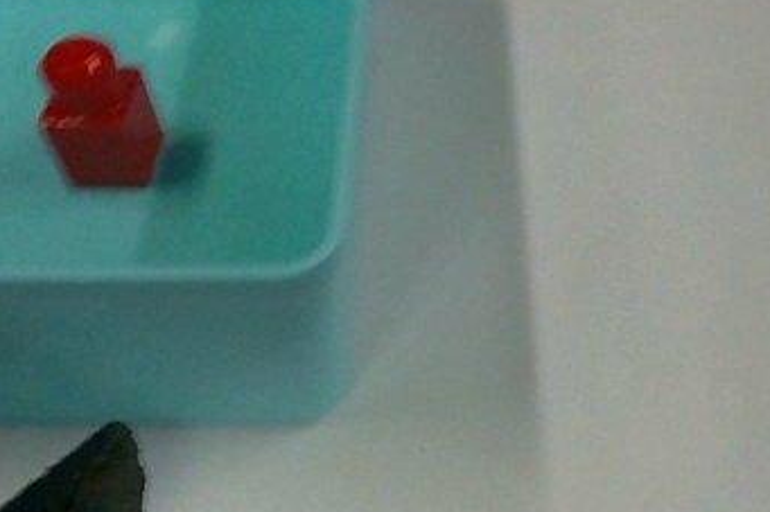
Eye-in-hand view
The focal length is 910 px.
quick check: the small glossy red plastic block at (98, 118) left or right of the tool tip Left.
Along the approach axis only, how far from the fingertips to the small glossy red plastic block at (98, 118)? 201 mm.
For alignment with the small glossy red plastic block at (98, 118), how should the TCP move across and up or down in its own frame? 130 mm left, 70 mm down.
